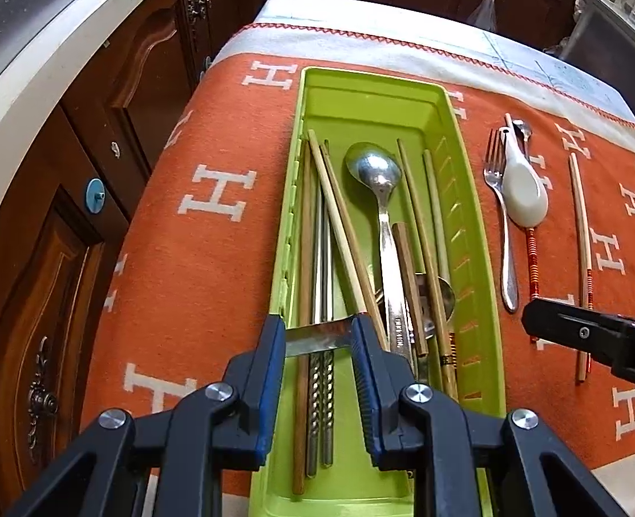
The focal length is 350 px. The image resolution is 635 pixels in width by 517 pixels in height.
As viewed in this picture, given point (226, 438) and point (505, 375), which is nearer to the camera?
point (226, 438)

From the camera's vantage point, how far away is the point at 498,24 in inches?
32.98

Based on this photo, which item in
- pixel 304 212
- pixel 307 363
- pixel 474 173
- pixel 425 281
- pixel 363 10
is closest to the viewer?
pixel 307 363

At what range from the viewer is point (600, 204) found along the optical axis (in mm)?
277

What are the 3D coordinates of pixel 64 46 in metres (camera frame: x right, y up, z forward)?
(-0.202, 0.165, 0.186)

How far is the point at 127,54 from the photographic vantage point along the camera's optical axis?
32.6 centimetres

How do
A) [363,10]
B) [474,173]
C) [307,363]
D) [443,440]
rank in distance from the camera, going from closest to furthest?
[443,440] < [307,363] < [474,173] < [363,10]

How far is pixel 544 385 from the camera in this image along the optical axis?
19.6cm

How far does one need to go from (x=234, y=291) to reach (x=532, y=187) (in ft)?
0.800

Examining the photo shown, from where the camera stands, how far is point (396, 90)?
10.21 inches

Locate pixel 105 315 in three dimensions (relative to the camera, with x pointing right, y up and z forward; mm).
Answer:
(-149, -42, 214)

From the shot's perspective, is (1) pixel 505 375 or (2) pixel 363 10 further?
(2) pixel 363 10

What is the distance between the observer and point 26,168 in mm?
198

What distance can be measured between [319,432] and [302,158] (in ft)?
0.596

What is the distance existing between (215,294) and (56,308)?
0.184 meters

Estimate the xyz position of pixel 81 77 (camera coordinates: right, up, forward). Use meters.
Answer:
(-0.224, 0.168, 0.244)

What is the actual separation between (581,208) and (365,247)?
22.8 centimetres

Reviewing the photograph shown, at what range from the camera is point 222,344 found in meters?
0.195

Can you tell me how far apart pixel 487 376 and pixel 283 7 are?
496 mm

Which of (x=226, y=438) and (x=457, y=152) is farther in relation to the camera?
(x=457, y=152)

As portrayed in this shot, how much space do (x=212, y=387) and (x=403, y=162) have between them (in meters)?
0.224

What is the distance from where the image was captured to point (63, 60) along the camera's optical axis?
19.1 centimetres

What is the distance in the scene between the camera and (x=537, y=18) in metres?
0.782
